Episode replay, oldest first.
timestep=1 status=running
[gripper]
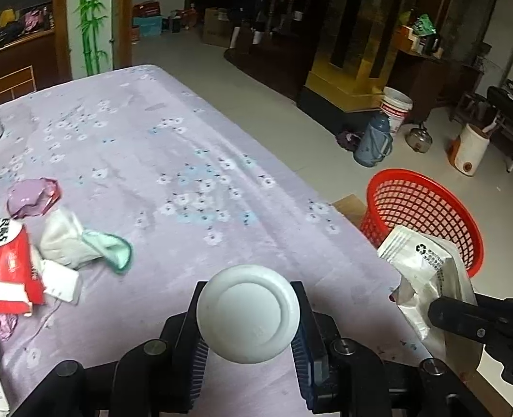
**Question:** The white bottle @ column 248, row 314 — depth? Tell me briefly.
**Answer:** The white bottle @ column 248, row 314 sits about 0.08 meters away.

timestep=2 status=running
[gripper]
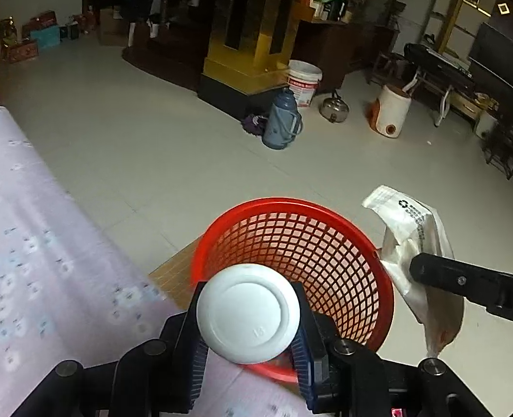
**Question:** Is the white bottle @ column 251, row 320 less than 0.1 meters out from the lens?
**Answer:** yes

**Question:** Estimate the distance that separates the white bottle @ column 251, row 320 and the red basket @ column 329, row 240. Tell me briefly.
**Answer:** The distance is about 0.30 meters.

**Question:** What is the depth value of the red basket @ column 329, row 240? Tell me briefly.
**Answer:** Approximately 0.36 meters.

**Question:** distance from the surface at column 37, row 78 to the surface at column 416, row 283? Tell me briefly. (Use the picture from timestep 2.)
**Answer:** 3.33 meters or so.

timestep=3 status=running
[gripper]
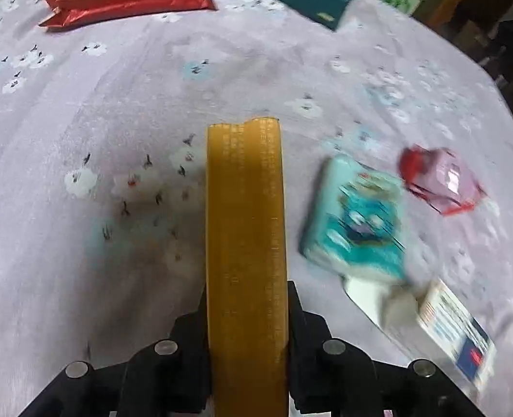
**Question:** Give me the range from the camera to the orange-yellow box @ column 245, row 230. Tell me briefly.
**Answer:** Approximately 0.09 meters.

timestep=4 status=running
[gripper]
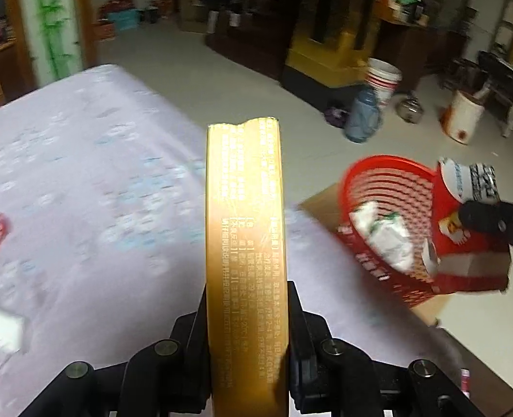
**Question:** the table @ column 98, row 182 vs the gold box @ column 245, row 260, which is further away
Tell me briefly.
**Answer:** The table.

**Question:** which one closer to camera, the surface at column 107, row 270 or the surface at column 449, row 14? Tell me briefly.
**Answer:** Going with the surface at column 107, row 270.

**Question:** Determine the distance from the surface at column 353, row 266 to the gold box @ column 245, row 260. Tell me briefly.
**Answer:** Around 0.23 meters, point to point.

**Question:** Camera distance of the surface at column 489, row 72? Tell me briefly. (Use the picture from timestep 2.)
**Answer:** The camera is 3.13 meters from the surface at column 489, row 72.

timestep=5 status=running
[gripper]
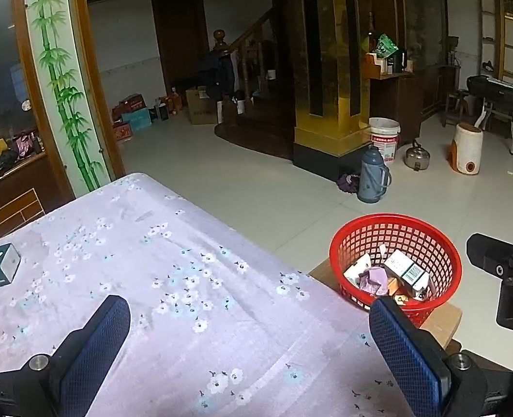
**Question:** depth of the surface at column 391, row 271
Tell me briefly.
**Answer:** Close to 0.45 meters.

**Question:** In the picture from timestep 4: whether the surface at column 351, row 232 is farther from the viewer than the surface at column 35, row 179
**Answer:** no

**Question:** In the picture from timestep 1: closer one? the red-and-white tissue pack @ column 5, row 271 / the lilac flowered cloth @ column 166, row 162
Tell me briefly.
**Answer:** The red-and-white tissue pack is nearer.

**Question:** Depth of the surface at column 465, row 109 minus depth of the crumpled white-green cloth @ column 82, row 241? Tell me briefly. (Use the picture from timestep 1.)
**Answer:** It's 2.87 meters farther away.

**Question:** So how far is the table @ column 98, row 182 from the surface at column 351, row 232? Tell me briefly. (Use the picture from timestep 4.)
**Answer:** About 0.31 meters, straight-line.

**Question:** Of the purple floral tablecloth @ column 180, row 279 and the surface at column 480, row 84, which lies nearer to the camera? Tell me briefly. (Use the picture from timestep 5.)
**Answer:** The purple floral tablecloth @ column 180, row 279.

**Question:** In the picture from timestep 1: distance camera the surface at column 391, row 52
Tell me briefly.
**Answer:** 1.83 meters.

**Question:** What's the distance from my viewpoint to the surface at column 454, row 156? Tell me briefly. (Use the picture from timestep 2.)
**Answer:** Its depth is about 2.52 meters.

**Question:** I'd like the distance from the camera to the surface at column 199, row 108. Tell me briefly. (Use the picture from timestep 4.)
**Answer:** 1.92 meters.

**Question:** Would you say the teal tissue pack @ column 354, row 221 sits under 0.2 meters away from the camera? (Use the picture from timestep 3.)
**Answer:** yes

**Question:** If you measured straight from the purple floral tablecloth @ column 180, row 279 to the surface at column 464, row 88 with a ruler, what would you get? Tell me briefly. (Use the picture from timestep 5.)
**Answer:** It comes to 5.21 meters.

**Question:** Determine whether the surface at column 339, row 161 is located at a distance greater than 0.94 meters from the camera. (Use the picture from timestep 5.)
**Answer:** yes

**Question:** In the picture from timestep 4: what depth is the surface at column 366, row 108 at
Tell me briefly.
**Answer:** Its depth is about 1.62 meters.

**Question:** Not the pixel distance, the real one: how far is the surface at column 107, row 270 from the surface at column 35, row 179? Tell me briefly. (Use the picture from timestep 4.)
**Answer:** It comes to 0.21 meters.

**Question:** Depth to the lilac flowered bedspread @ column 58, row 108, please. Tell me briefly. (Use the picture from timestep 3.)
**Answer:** Maybe 0.16 meters.

